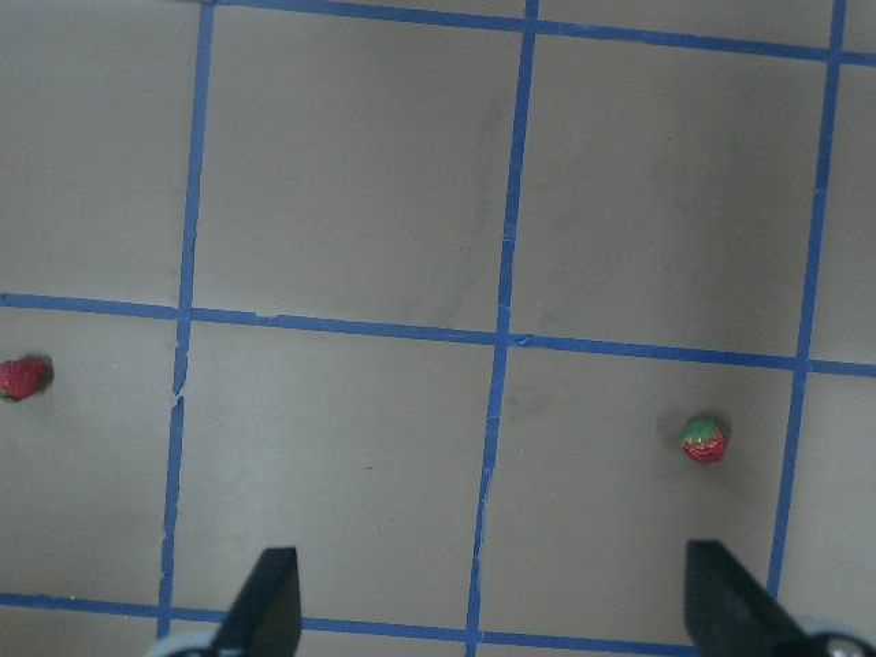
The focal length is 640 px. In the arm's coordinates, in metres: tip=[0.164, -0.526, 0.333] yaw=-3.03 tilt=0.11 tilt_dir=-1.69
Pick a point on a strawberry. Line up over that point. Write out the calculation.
Strawberry: at (22, 377)
Where the gripper would land: (450, 407)
Error right in the picture: about -0.312 m
Error up in the picture: about 0.033 m
Picture right, in the arm's axes = (cos(yaw), sin(yaw)) = (cos(-3.03), sin(-3.03)) = (-0.994, -0.111)
Picture up, in the arm's axes = (-sin(yaw), cos(yaw)) = (0.111, -0.994)
Move = error right * picture right + error up * picture up = -0.312 * (-0.994, -0.111) + 0.033 * (0.111, -0.994) = (0.314, 0.002) m
Target = tip + move = (0.164, -0.526) + (0.314, 0.002) = (0.478, -0.524) m
Length of the move = sqrt(0.314^2 + 0.002^2) = 0.314 m
Lined up before the move (within 0.02 m)? 0.314 >= 0.02, so no
